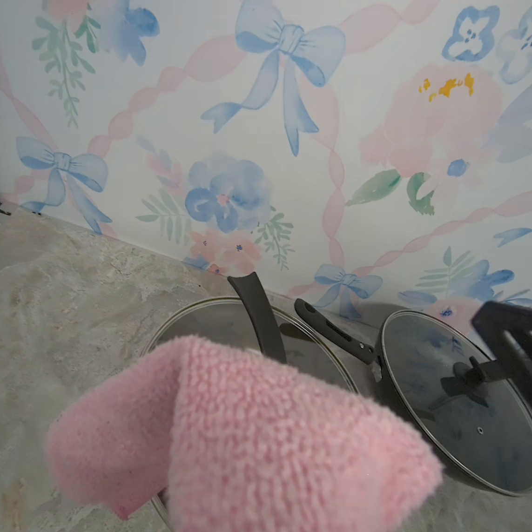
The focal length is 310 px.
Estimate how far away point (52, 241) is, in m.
0.528
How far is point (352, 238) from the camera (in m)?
0.595
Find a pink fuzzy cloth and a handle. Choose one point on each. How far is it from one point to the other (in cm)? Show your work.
Pink fuzzy cloth: at (293, 470), depth ≈ 5.3 cm
Handle: at (308, 313), depth ≈ 46.5 cm
Offset across the image ≈ 10.0 cm
Depth offset = 46.5 - 5.3 = 41.2 cm
Straight-line distance = sqrt(offset across the image^2 + depth offset^2) = sqrt(10.0^2 + 41.2^2) = 42.4 cm
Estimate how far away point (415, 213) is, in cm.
55.7
